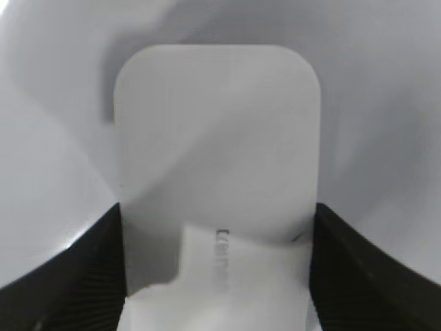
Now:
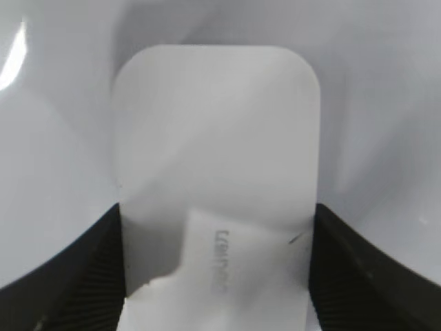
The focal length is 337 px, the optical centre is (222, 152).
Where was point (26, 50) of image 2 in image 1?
out of view
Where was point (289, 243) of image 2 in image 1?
moved
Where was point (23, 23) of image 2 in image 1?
out of view
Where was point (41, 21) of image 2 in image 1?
out of view
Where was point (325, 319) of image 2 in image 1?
on the gripper
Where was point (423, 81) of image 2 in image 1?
out of view
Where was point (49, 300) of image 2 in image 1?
on the gripper
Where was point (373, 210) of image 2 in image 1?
out of view
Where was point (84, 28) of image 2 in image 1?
out of view
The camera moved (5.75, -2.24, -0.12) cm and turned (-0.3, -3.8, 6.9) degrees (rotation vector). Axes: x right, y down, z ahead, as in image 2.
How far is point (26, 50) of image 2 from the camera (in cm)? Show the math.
Match in image 1: out of view, so can't triangulate
Depth ≈ 11.8 cm
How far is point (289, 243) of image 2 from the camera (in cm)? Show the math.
Match in image 1: it moved, so can't triangulate
Depth ≈ 10.4 cm
